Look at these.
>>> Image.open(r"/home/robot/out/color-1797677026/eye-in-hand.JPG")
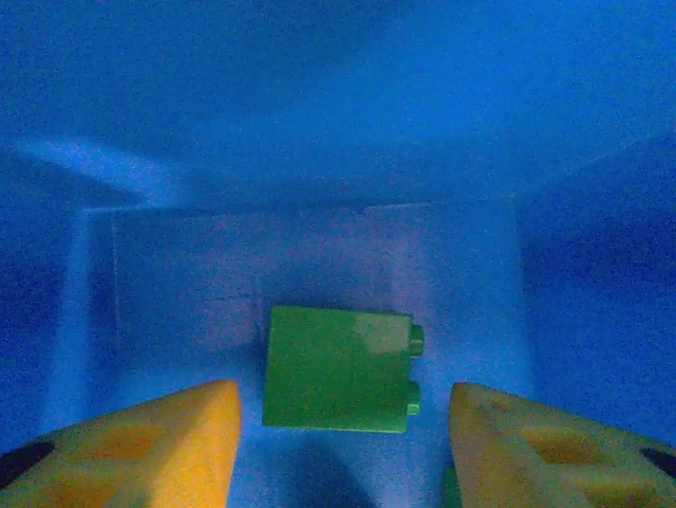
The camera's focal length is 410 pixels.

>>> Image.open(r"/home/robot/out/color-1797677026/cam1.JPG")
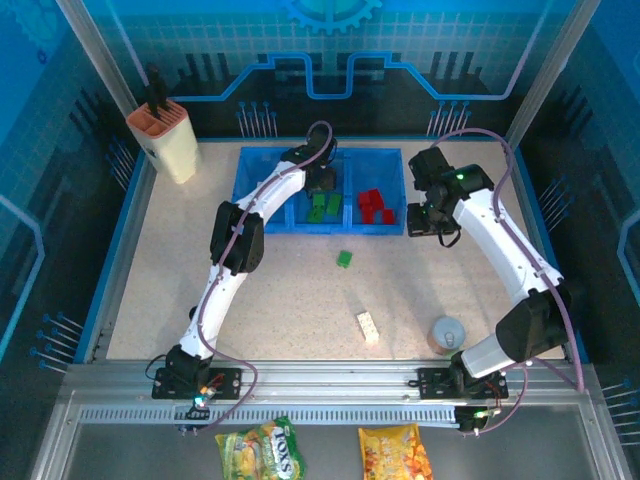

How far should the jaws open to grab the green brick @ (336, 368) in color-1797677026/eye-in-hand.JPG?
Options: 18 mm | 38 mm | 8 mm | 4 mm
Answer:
38 mm
